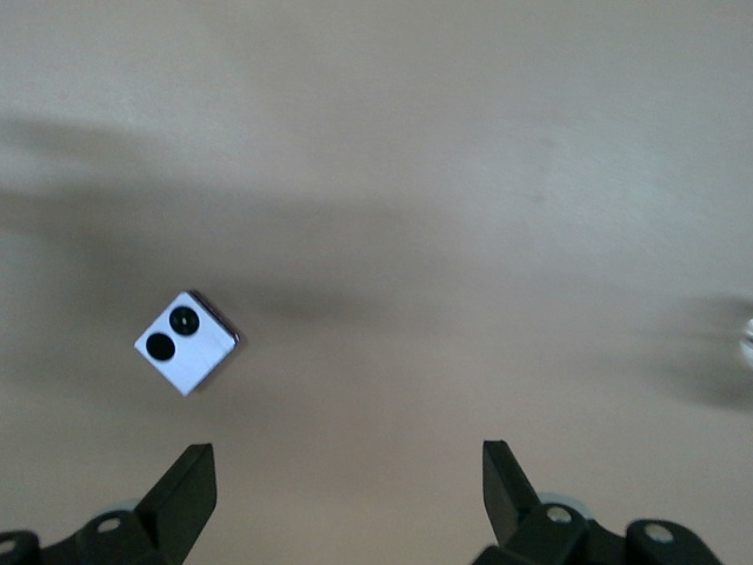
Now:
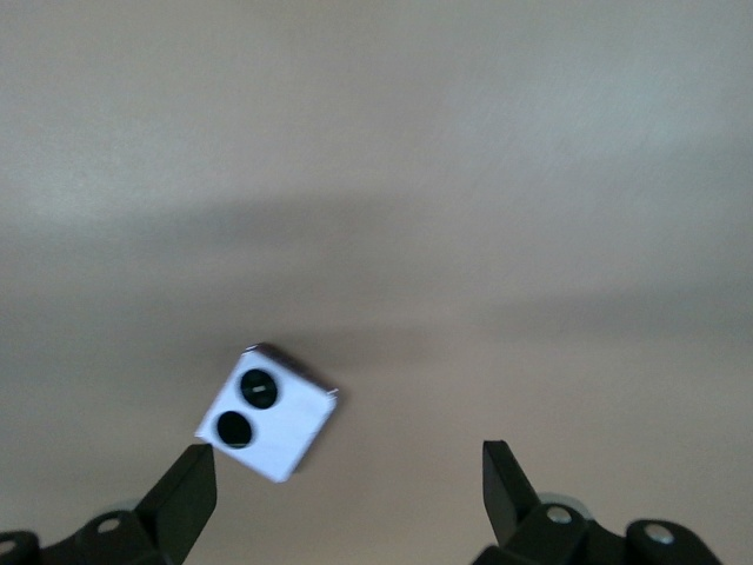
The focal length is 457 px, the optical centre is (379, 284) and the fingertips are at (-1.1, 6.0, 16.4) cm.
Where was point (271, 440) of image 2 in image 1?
[184, 361]
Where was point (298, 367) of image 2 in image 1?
[214, 313]
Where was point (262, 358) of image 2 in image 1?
[192, 300]
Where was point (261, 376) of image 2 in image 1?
[188, 312]
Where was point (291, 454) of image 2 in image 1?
[197, 375]
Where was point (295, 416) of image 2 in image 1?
[206, 347]
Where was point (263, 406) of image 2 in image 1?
[185, 334]
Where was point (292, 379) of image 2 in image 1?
[210, 320]
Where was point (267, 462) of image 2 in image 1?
[179, 377]
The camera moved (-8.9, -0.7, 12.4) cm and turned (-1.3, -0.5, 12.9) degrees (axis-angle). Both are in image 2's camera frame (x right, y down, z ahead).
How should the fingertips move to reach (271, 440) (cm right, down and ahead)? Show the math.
Match in image 1: (184, 361)
Lens distortion: small
Corrected for the turn = (184, 361) rotated by (1.3, 0.5, -12.9) degrees = (210, 391)
Parallax in x = 210 - 271 = -61 px
Pixels from centre = 210 - 379 = -169 px
Depth = (focal length · move right - pixels from centre · move ahead) / parallax = (457 · (-8.9) - (-169) · 12.4) / (-61) = (-4067.3 - (-2095.6)) / (-61) = -1971.7 / (-61) = 32.3 cm
Right of the camera = (x - centre x) · depth / focal length = (271 - 379) · 32.3 / 457 = -7.6 cm
Down from the camera = (y - centre y) · depth / focal length = (440 - 284) · 32.3 / 457 = 11.0 cm
Offset = (right, down, depth) - fingertips = (-7.6, 11.0, 32.3) - (-1.1, 6.0, 16.4) = (-6.5, 5.0, 15.9) cm
Would closing now pinch that exact spot? no
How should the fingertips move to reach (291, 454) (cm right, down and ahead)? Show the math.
Match in image 1: (197, 375)
Lens distortion: small
Corrected for the turn = (197, 375) rotated by (1.3, 0.5, -12.9) degrees = (226, 402)
Parallax in x = 226 - 291 = -65 px
Pixels from centre = 226 - 379 = -153 px
Depth = (focal length · move right - pixels from centre · move ahead) / parallax = (457 · (-8.9) - (-153) · 12.4) / (-65) = (-4067.3 - (-1897.2)) / (-65) = -2170.1 / (-65) = 33.4 cm
Right of the camera = (x - centre x) · depth / focal length = (291 - 379) · 33.4 / 457 = -6.4 cm
Down from the camera = (y - centre y) · depth / focal length = (454 - 284) · 33.4 / 457 = 12.4 cm
Offset = (right, down, depth) - fingertips = (-6.4, 12.4, 33.4) - (-1.1, 6.0, 16.4) = (-5.3, 6.4, 17.0) cm
Would closing now pinch that exact spot? no
